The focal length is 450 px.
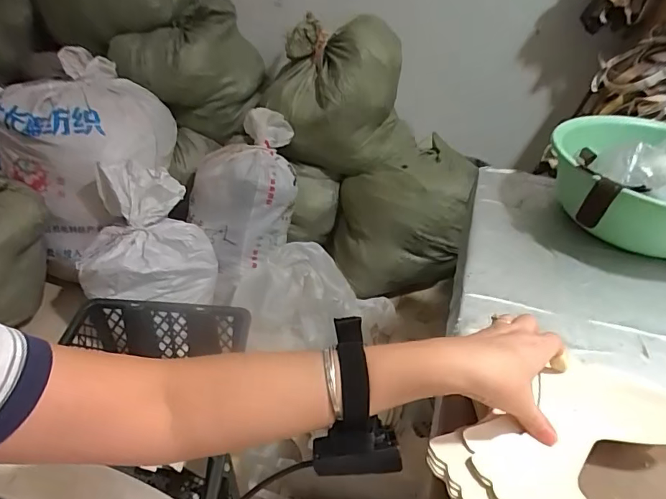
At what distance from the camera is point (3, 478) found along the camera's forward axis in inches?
15.43

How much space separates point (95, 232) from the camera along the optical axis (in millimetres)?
1384

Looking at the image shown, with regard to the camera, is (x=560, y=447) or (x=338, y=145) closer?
(x=560, y=447)

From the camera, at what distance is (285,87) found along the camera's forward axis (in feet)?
4.985

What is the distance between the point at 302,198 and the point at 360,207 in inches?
9.11

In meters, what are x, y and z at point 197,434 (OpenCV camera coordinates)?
(-0.099, 0.134, 0.319)

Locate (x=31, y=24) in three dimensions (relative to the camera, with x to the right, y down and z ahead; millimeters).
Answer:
(-1129, -843, 1704)

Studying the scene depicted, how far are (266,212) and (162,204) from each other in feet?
1.006

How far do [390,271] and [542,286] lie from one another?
860mm

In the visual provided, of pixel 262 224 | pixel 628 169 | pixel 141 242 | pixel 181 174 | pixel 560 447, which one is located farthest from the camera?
pixel 181 174

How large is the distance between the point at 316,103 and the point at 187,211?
1.766 feet

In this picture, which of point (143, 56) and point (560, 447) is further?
point (143, 56)

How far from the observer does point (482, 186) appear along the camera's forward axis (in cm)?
82.2

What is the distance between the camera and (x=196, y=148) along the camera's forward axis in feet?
5.424

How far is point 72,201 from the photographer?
134.3cm

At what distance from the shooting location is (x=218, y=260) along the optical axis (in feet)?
4.705

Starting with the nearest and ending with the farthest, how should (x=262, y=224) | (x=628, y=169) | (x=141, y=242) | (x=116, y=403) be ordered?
(x=116, y=403), (x=628, y=169), (x=141, y=242), (x=262, y=224)

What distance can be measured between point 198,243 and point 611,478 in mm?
1174

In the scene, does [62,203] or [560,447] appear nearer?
[560,447]

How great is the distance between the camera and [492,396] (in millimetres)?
354

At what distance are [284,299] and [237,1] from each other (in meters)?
1.210

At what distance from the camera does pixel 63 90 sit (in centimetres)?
138.4

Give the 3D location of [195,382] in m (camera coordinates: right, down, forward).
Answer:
(-0.100, 0.097, 0.321)
